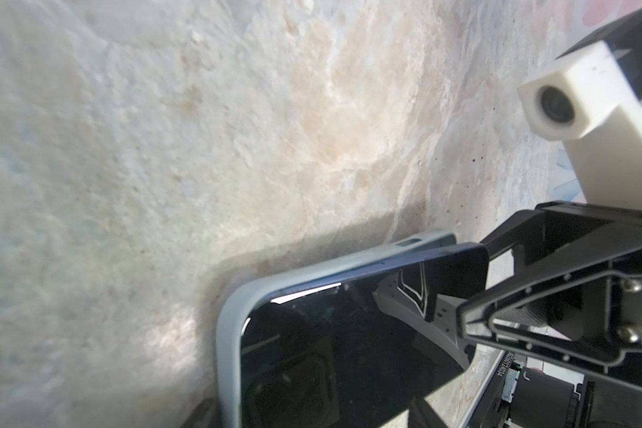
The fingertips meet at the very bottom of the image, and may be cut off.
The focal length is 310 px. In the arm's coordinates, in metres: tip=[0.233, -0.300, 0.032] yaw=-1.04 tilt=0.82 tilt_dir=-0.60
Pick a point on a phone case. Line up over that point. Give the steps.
Phone case: pixel (227, 385)
Spot straight below the gripper: (290, 402)
Error right in the image ≈ -0.019 m
Error up in the image ≈ 0.011 m
Image right, in the arm's axes = (cos(yaw), sin(yaw)) = (cos(-1.04), sin(-1.04)) = (0.506, -0.862)
Image up, in the arm's axes = (-sin(yaw), cos(yaw)) = (0.862, 0.506)
Move = error right · image right + error up · image up = -0.019 · (0.506, -0.862) + 0.011 · (0.862, 0.506) = (0.000, 0.022) m
Target = tip + move = (0.233, -0.300) + (0.000, 0.022) = (0.233, -0.278) m
Length of the move = √(0.000² + 0.022²) = 0.022 m
Lined up already (within 0.02 m)? 0.022 ≥ 0.02, so no
